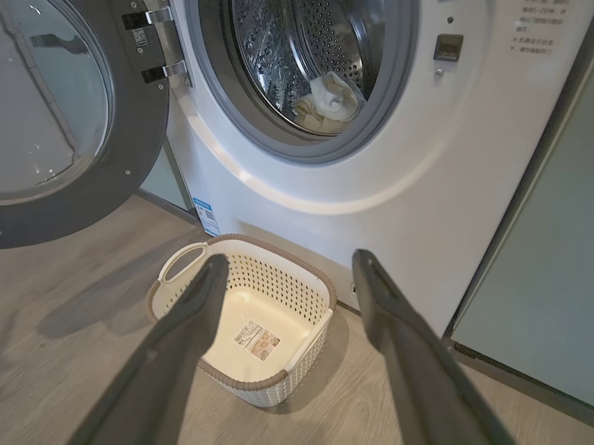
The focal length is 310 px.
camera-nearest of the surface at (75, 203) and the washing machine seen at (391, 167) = washing machine seen at (391, 167)
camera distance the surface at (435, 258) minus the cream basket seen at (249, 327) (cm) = -20
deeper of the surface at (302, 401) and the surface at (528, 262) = surface at (302, 401)
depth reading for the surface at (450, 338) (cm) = 48
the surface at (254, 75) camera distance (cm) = 53
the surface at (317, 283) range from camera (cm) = 51
